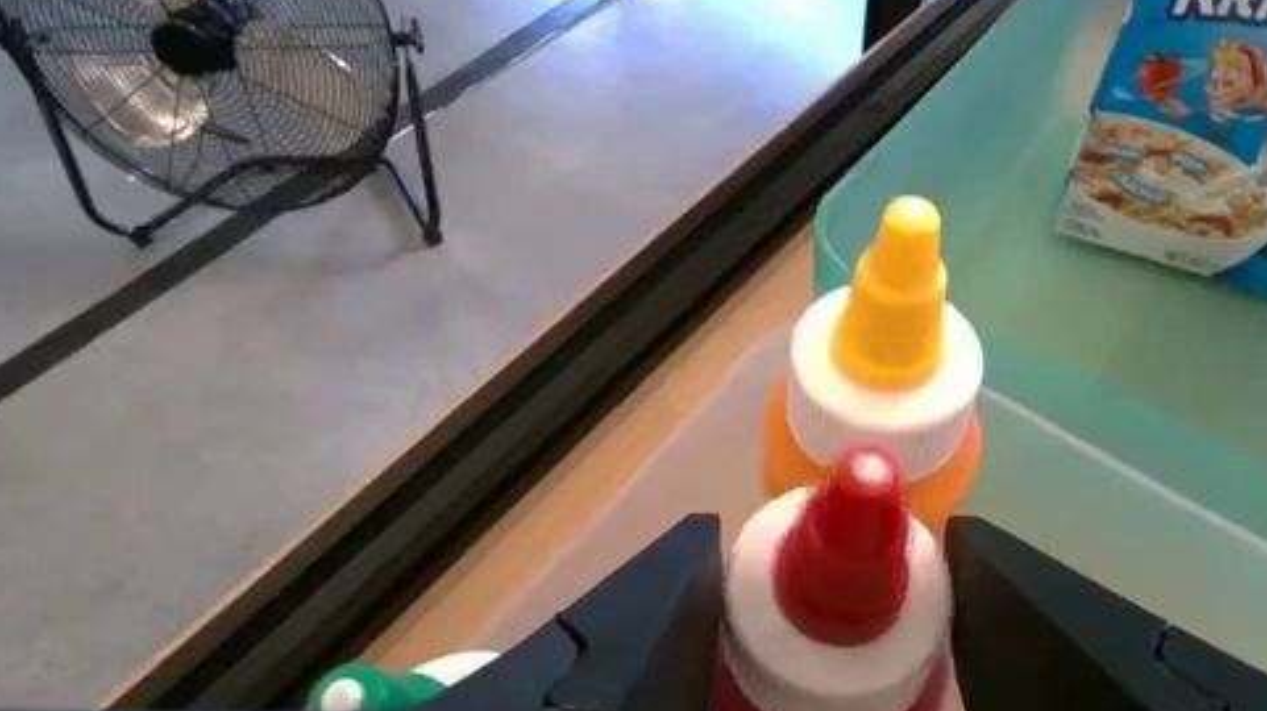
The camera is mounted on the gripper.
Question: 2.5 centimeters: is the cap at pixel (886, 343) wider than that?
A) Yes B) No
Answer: B)

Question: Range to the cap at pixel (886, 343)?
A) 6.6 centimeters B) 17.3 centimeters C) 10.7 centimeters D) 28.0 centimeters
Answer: C)

